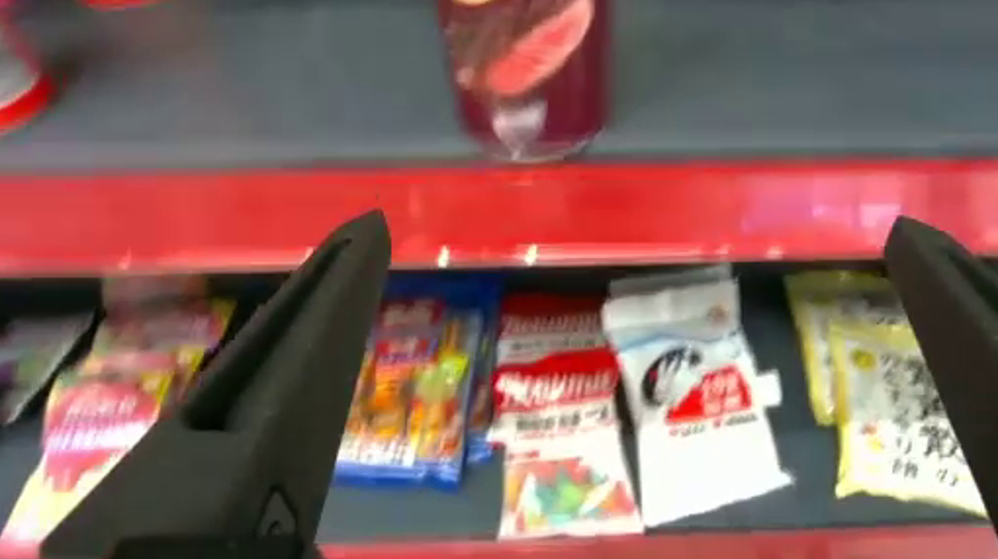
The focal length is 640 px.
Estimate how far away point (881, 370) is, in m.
0.644
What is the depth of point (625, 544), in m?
0.571
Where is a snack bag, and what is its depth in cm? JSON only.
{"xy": [709, 468], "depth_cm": 58.6}
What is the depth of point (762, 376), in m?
0.637
